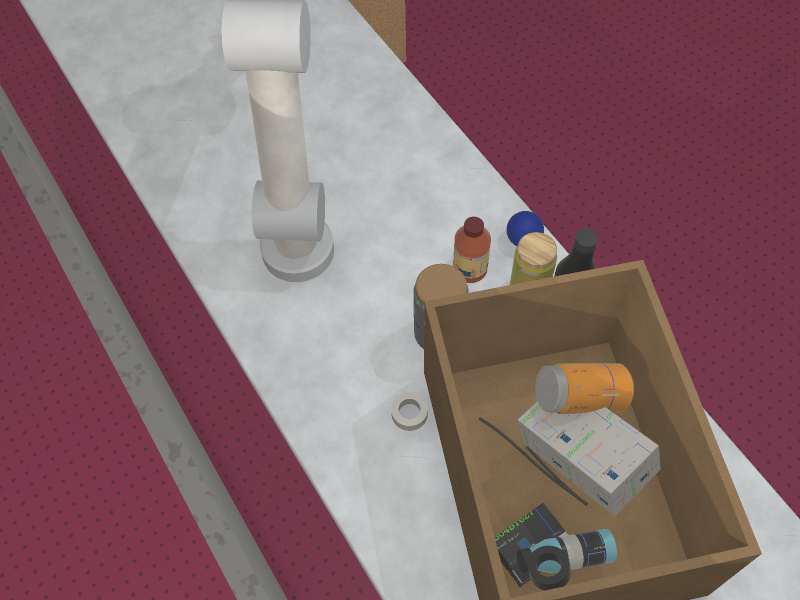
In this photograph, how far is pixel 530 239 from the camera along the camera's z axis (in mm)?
1352

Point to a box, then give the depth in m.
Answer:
(593, 452), 1.149 m

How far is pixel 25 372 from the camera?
2177 millimetres

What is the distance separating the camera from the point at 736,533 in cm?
105.2

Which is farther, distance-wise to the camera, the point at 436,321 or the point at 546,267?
the point at 546,267

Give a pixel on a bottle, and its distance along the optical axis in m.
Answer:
[472, 249], 1.381 m

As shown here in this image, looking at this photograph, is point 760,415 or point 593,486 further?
point 760,415

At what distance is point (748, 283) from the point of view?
225.9 centimetres

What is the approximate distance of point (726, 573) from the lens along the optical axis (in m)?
1.087

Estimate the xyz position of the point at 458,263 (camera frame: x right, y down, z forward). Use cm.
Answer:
(9.2, -5.7, 142.6)

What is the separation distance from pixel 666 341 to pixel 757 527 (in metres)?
0.319

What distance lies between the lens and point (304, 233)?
1.365 m

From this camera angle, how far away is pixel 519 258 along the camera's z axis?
4.420 ft

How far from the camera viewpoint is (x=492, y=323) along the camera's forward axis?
1.262 meters

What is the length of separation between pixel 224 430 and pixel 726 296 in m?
1.259

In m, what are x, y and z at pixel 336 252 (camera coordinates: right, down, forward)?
(-0.104, -0.078, 1.494)

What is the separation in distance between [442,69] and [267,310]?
141.7cm

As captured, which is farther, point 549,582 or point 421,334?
point 421,334

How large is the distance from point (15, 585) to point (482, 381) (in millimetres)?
1196
